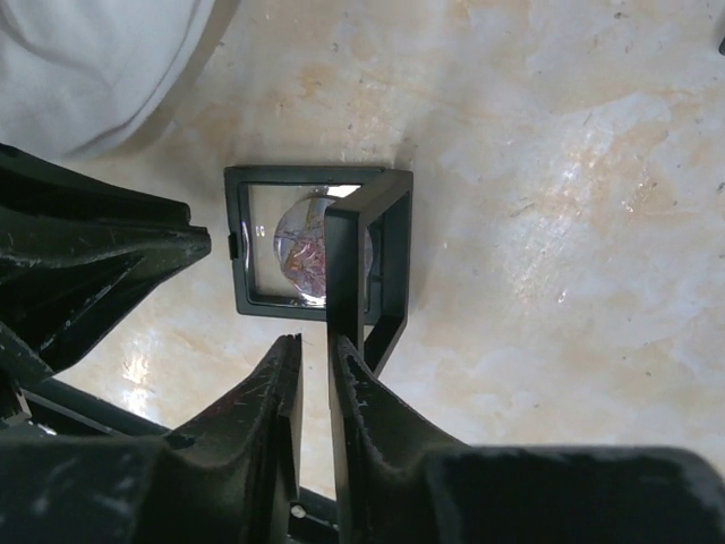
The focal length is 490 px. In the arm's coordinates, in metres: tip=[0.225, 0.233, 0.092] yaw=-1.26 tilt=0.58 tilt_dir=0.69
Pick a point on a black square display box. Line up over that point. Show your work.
Black square display box: pixel (384, 288)
Spot straight below the gripper: (357, 265)
Offset right in the image ≈ 0.014 m
Offset up in the image ≈ -0.006 m
Image right, in the arm's axes = (cos(yaw), sin(yaw)) = (cos(-1.26), sin(-1.26)) = (0.306, -0.952)
Image up, in the arm's axes = (-sin(yaw), cos(yaw)) = (0.952, 0.306)
Move = offset right × image right + offset up × image up = 0.014 × (0.306, -0.952) + (-0.006) × (0.952, 0.306) = (-0.001, -0.015) m
Target = tip + move = (0.225, 0.233) + (-0.001, -0.015) = (0.224, 0.218) m
Length of the move = √((-0.001)² + (-0.015)²) = 0.015 m
Lined up before the move (within 0.02 m)? 0.015 < 0.02, so yes
